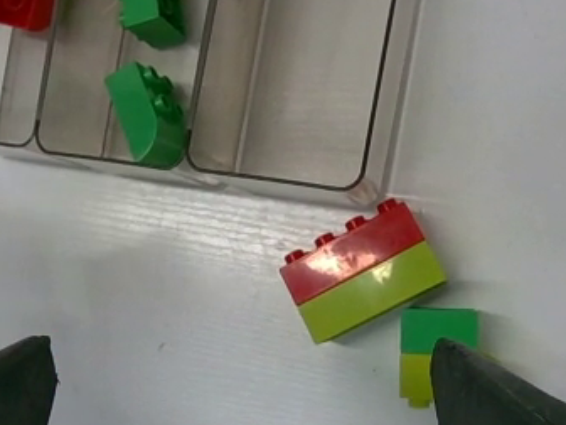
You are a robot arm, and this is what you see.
If the picture loses rows of pixels from its top, does the yellow-green brick at <413, 270> outlast the yellow-green lego at <416, 392>? -> no
After mirroring the image top-to-bottom, is the yellow-green brick at <413, 270> on the left or right side? -> right
Would rotating the camera to the right push the yellow-green brick at <413, 270> further from the centre of view? -> no
